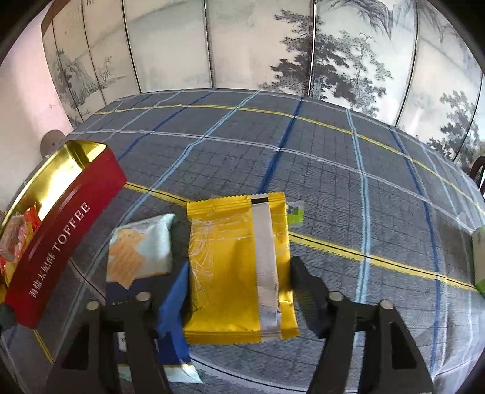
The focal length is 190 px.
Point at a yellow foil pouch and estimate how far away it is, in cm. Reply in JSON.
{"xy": [241, 296], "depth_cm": 9.7}
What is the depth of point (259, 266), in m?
0.105
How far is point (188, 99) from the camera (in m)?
0.351
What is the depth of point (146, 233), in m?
0.125
